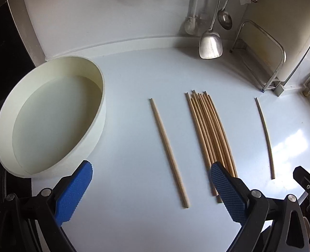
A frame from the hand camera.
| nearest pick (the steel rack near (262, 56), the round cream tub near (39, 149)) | The round cream tub |
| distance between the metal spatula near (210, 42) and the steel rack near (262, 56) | 19.4 centimetres |
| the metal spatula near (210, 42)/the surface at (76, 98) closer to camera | The surface at (76, 98) |
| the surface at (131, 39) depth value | 38.9 centimetres |
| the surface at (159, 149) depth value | 27.2 centimetres |
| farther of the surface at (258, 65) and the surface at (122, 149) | The surface at (258, 65) |
